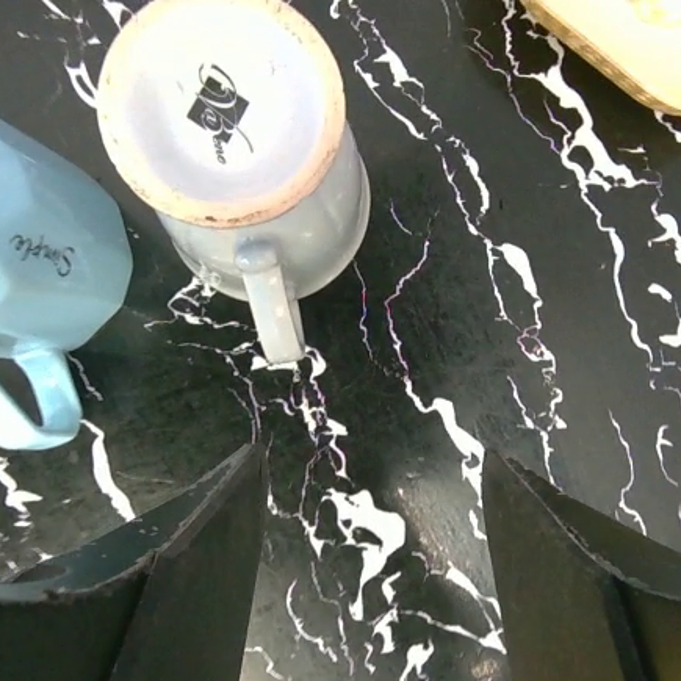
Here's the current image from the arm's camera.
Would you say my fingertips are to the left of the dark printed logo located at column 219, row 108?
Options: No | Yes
No
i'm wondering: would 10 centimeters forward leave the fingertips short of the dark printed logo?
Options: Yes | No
No
